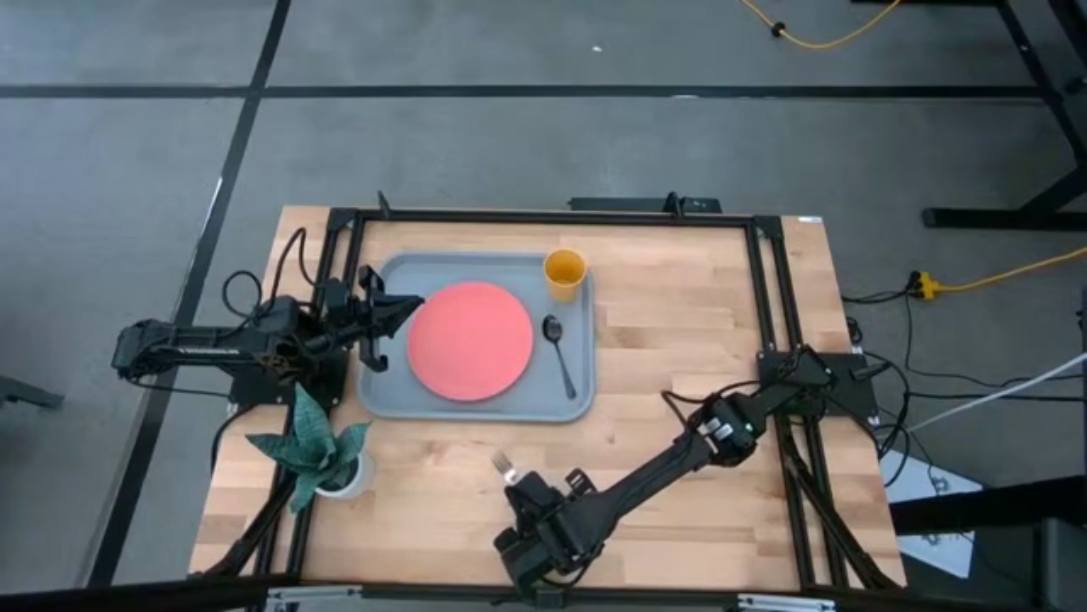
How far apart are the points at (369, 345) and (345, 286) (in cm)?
9.7
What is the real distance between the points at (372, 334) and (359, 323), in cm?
2.6
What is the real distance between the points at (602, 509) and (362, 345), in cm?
40.8
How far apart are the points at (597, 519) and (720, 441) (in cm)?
20.5
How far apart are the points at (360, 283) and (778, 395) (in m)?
0.68
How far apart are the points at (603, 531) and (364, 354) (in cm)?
41.1
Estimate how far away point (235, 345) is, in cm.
85.1
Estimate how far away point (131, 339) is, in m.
0.88
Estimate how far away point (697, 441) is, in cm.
71.1
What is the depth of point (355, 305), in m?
0.84
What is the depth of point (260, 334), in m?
0.86
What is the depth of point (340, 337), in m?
0.83
